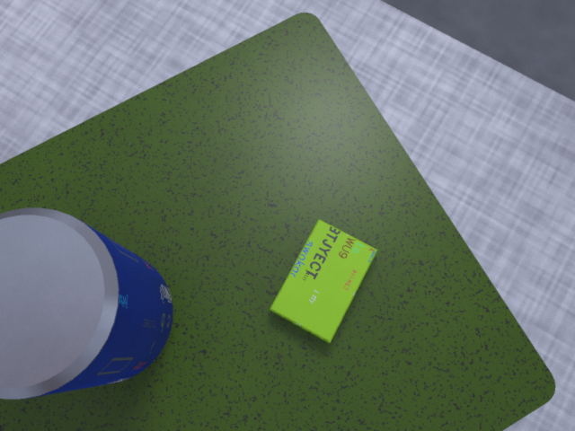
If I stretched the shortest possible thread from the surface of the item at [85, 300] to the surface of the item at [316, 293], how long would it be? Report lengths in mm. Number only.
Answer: 55
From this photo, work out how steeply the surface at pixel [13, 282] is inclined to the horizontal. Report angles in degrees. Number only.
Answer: 0
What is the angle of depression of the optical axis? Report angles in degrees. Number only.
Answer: 76
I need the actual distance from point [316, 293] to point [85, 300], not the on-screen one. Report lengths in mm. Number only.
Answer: 134
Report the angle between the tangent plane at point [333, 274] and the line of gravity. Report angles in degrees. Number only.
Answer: 90
